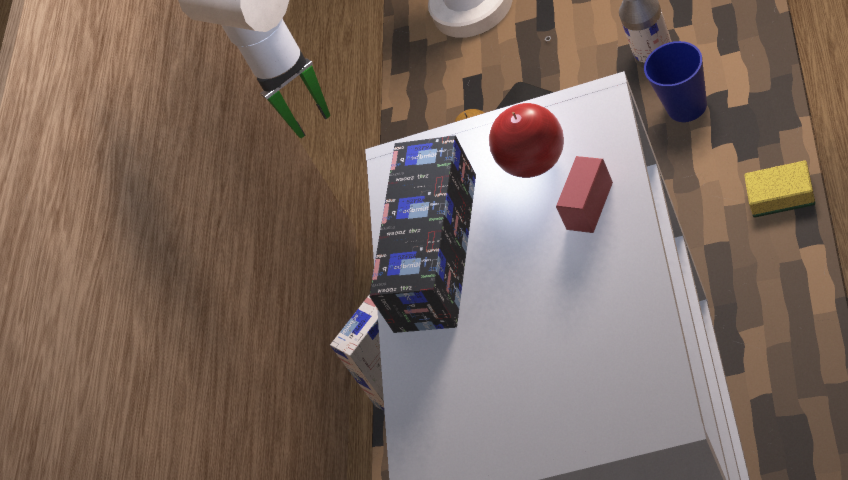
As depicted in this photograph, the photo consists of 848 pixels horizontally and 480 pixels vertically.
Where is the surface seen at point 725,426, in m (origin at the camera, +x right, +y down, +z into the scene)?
(0.345, 0.213, 1.746)

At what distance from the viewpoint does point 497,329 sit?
156.2cm

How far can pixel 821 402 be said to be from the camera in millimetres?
1907

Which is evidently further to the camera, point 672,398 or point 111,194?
point 111,194

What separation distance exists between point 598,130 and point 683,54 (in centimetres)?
59.8

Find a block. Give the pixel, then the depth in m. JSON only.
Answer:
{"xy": [584, 194], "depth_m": 1.568}

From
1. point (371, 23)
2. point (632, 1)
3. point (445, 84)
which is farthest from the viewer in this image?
point (371, 23)

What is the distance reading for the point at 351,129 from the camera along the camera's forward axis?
334.4 centimetres

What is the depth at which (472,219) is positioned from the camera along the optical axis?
165.8cm

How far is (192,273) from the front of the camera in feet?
7.74

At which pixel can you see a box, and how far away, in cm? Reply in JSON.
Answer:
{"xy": [424, 235], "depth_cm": 157.1}

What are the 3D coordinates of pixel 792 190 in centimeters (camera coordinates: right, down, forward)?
(49.9, -6.7, 206.5)

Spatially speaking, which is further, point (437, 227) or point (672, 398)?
point (437, 227)

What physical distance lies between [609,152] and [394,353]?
319mm

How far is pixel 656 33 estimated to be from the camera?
227.0 cm

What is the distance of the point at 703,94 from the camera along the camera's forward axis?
2212 millimetres

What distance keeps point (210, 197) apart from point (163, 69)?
0.731 feet

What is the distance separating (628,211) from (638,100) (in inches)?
29.01

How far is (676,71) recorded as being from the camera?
88.33 inches
